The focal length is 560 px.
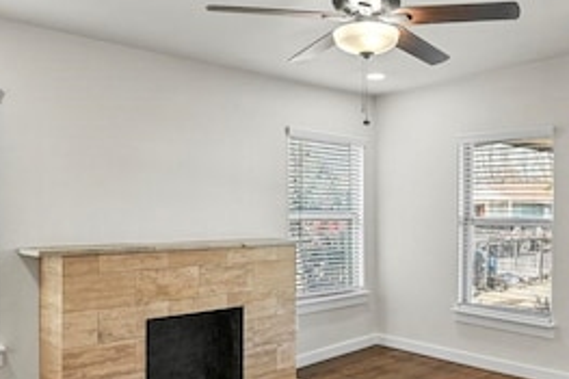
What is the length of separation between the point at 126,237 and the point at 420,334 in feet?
9.02

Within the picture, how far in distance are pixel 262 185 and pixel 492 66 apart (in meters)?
2.17

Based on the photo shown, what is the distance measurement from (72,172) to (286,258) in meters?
1.58

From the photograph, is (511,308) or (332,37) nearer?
(332,37)

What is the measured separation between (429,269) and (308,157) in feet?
5.07

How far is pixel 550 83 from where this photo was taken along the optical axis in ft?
13.6

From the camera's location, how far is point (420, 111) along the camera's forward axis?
523cm

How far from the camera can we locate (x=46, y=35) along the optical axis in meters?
3.96

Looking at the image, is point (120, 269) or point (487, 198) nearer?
point (120, 269)

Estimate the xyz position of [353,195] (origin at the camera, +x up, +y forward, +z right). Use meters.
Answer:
(-0.07, 5.59, 0.74)

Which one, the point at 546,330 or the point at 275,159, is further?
the point at 275,159

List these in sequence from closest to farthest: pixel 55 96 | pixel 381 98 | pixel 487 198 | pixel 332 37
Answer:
pixel 332 37, pixel 55 96, pixel 487 198, pixel 381 98

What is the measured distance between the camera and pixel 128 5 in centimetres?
347

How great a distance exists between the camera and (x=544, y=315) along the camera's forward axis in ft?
13.6

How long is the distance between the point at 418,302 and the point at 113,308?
9.05 ft

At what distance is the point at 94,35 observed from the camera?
4067 mm

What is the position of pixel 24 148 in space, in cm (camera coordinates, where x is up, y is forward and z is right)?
(24, 384, -151)

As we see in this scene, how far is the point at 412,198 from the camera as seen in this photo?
529 centimetres

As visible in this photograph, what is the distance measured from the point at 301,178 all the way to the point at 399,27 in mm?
2733

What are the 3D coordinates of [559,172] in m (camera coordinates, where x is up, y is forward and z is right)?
(0.14, 4.05, 2.16)

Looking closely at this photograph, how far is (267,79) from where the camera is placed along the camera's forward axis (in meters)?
4.96

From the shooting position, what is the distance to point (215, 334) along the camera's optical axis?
4.28 meters

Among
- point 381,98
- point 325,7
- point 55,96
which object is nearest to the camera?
point 325,7
